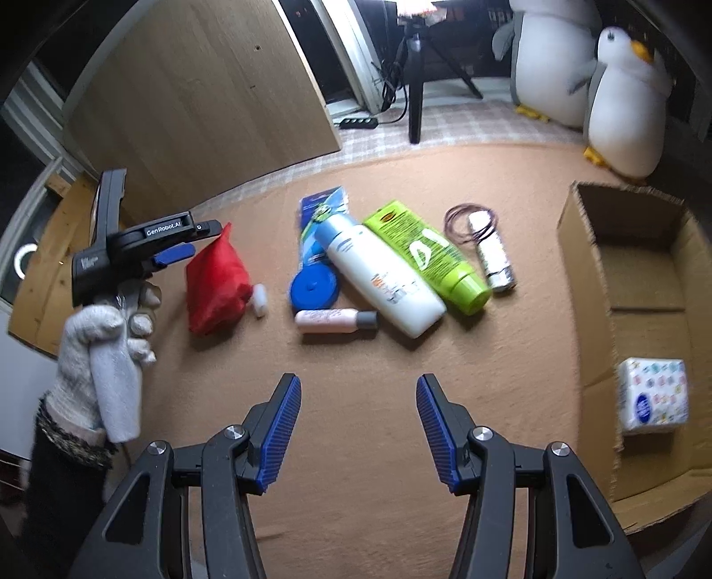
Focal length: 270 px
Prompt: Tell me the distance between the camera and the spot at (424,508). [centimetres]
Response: 16.3

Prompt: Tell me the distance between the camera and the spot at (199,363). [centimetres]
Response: 29.2

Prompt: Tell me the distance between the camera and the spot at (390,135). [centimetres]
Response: 35.3

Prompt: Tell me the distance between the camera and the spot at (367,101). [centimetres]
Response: 37.4

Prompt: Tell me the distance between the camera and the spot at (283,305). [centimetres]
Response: 28.1

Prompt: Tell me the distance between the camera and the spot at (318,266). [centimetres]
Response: 26.8

